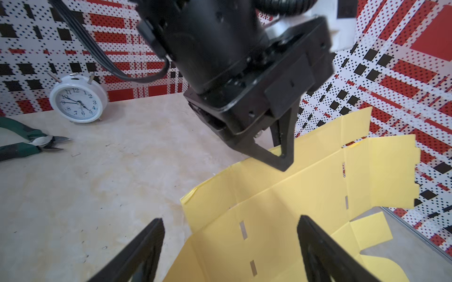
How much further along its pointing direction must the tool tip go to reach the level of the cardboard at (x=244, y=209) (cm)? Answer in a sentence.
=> Looking down the gripper's axis, the fingertips are behind the cardboard at (x=244, y=209) by 4.0 centimeters.
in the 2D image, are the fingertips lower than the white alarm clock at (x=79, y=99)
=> Yes.
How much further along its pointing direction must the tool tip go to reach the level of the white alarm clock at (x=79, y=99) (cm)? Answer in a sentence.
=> Looking down the gripper's axis, the fingertips are behind the white alarm clock at (x=79, y=99) by 26.5 centimeters.
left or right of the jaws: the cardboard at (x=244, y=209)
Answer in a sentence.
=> To grasp the cardboard at (x=244, y=209), the jaws have to slide right.
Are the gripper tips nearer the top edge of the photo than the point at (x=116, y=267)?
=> Yes.
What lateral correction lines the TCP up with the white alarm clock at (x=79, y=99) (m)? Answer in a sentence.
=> The off-center distance of the white alarm clock at (x=79, y=99) from the gripper centerline is 0.305 meters to the left.
